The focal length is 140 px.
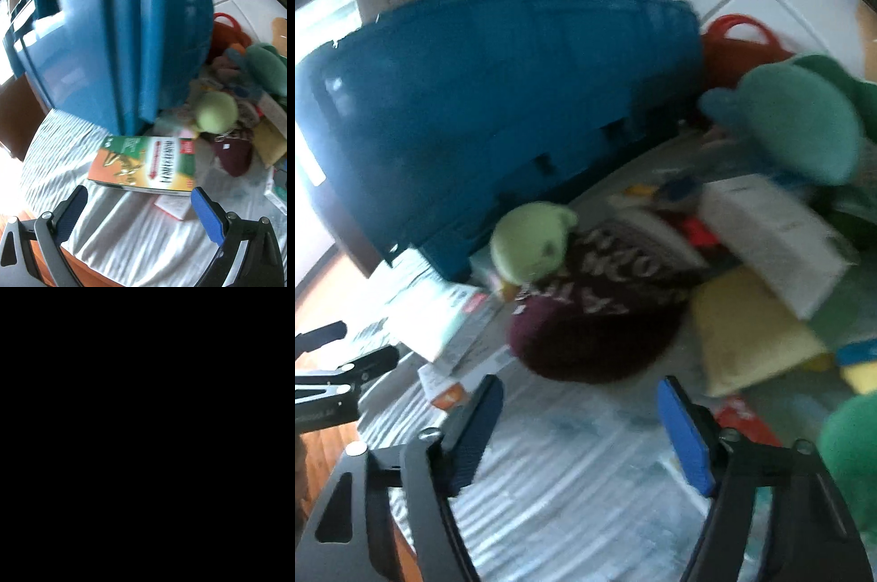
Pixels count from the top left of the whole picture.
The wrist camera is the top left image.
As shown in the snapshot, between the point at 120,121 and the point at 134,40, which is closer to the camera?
the point at 134,40

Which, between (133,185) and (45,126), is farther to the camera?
(45,126)

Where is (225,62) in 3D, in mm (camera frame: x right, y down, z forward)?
(295, -294, 357)

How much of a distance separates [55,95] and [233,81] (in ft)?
1.467

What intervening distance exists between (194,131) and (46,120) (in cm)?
33.8

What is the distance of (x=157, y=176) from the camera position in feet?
0.524

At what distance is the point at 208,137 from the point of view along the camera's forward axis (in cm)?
20.9

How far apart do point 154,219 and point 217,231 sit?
11.8 centimetres

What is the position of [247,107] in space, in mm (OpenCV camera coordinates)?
(191, -68, 187)

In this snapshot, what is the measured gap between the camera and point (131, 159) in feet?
0.594

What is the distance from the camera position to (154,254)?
13.2cm

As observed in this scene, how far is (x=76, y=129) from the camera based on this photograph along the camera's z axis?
258mm

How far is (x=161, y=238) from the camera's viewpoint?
0.146 metres

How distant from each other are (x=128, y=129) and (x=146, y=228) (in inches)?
5.77

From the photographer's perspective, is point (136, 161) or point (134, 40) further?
point (136, 161)

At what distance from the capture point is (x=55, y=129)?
26.0 cm

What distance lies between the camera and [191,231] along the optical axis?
150 mm
